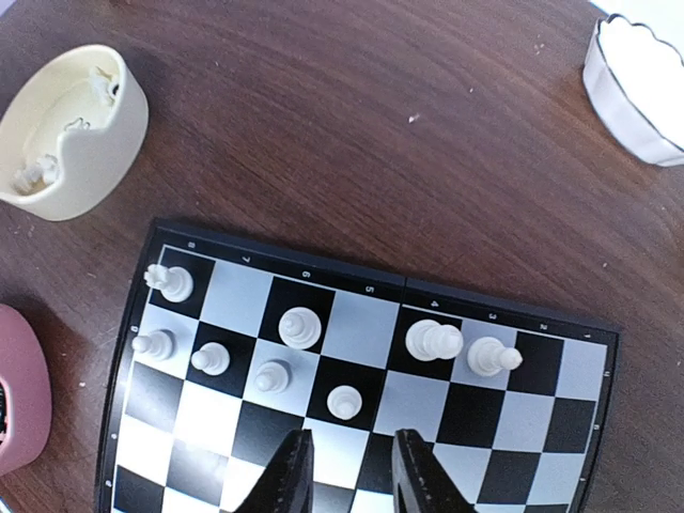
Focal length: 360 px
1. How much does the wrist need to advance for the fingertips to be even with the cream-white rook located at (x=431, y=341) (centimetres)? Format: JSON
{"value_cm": 4.9}
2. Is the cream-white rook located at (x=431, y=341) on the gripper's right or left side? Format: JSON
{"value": "right"}
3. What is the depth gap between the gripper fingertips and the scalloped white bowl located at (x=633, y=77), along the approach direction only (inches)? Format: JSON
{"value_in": 8.2}
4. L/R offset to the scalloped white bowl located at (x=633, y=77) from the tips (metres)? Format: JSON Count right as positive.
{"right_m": 0.252}
